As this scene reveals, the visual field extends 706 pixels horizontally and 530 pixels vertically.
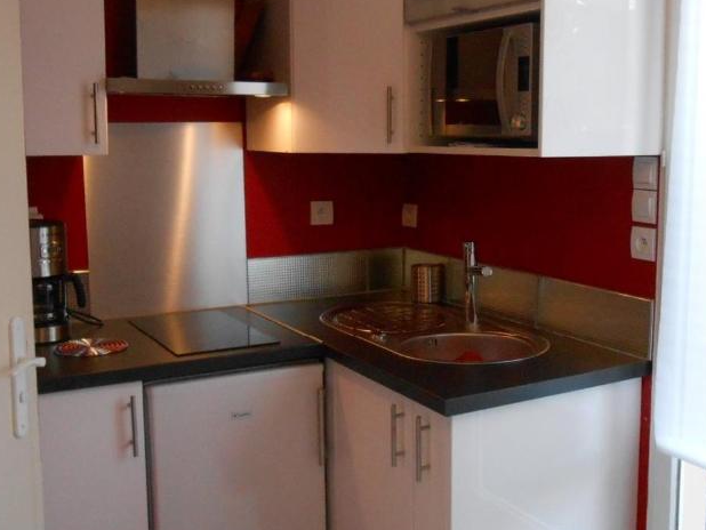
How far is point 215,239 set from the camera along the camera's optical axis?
3015 millimetres

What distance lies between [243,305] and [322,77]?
0.86 metres

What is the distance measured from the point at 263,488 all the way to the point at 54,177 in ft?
3.62

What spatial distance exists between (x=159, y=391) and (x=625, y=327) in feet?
3.98

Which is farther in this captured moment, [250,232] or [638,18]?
[250,232]

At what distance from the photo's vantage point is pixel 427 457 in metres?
2.14

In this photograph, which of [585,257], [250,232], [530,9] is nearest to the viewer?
[530,9]

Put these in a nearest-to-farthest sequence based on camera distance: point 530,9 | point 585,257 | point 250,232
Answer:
point 530,9
point 585,257
point 250,232

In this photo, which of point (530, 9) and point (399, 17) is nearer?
point (530, 9)

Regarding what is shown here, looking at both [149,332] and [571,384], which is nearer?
[571,384]

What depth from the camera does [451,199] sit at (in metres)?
3.06

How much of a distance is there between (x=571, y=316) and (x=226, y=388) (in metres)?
0.97

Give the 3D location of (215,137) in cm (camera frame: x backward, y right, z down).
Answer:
(-297, -44, -41)

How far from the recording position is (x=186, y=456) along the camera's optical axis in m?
2.39

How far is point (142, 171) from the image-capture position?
9.39 ft

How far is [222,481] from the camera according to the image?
2.44m

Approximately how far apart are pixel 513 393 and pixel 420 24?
3.55 ft

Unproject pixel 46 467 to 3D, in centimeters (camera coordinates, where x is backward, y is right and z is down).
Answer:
(-224, -74, 49)

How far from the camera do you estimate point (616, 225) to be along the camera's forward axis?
238 cm

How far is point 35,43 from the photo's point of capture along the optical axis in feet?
7.76

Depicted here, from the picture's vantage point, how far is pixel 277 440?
2495 millimetres

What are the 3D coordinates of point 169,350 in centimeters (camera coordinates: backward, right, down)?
(-247, -49, 23)

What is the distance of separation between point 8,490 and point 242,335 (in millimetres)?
944
